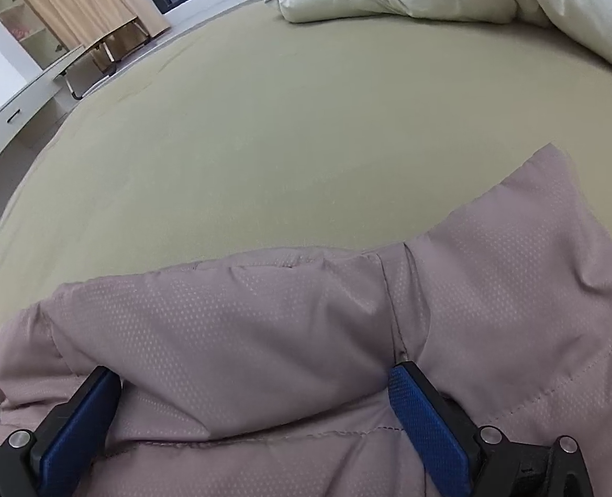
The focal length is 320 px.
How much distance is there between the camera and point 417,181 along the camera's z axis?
0.622 feet

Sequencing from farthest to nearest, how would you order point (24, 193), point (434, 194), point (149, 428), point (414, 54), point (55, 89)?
point (55, 89) > point (24, 193) > point (414, 54) > point (434, 194) > point (149, 428)

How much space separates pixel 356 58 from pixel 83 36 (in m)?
2.696

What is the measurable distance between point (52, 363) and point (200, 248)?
0.410ft

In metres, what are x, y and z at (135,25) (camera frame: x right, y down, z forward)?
(-1.163, -1.722, 1.746)

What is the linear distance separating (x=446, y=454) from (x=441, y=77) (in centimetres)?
29.2

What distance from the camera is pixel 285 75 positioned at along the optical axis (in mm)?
350

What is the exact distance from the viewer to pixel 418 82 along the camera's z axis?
25.4 centimetres

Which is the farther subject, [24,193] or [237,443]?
[24,193]

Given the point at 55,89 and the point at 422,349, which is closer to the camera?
the point at 422,349

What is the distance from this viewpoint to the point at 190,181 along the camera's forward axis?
27.3 cm

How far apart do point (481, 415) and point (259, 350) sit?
0.090m

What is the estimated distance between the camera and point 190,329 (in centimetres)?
10.6

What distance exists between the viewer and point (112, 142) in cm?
45.2

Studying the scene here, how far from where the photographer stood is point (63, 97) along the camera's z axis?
1483 millimetres

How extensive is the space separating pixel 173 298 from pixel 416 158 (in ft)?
0.565

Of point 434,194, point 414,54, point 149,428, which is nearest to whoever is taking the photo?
point 149,428

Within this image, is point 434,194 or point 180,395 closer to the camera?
point 180,395

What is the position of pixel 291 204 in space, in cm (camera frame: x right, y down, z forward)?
(-0.9, -2.8, 20.8)

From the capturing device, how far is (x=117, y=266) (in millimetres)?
238

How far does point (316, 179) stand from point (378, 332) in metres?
0.128

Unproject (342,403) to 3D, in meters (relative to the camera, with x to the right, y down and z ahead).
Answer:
(0.015, 0.057, 0.112)

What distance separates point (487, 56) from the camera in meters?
0.249
